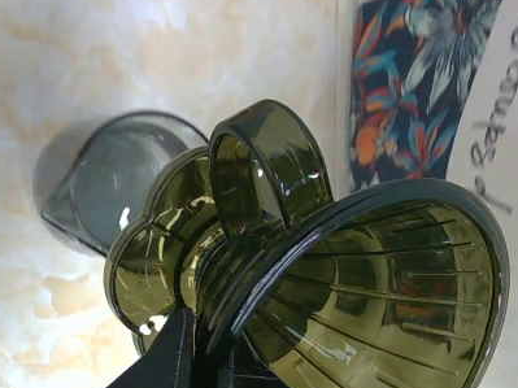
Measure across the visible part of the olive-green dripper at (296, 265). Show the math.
True span: about 12.0 cm
Opposite edges: (147, 196), (489, 355)
Apparent span = sqrt((489 - 147)^2 + (355 - 196)^2) = 377 px
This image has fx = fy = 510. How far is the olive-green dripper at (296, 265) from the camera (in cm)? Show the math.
Depth = focal length * true span / apparent span = 510 * 12.0 / 377 = 16.2 cm
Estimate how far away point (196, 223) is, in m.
0.174
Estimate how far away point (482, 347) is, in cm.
15.4
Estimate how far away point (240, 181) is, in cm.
14.5
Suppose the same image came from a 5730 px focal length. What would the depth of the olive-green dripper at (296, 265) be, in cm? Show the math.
Depth = focal length * true span / apparent span = 5730 * 12.0 / 377 = 182.4 cm
